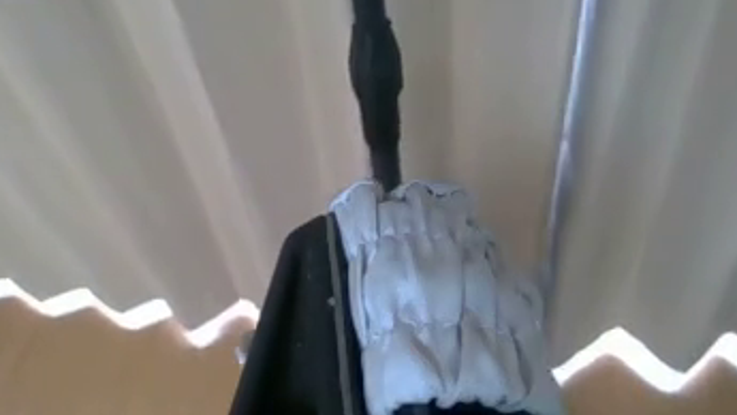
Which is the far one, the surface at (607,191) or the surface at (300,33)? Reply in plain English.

For the surface at (607,191) versus the surface at (300,33), the deeper object is the surface at (607,191).

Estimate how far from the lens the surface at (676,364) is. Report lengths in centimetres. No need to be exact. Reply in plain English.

The surface at (676,364) is at a depth of 110 centimetres.

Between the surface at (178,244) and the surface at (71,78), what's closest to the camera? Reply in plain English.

Comparing how far the surface at (178,244) and the surface at (71,78) are from the camera, the nearer is the surface at (71,78).

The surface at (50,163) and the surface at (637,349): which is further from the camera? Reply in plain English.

Comparing how far the surface at (50,163) and the surface at (637,349) are from the camera, the farther is the surface at (637,349).

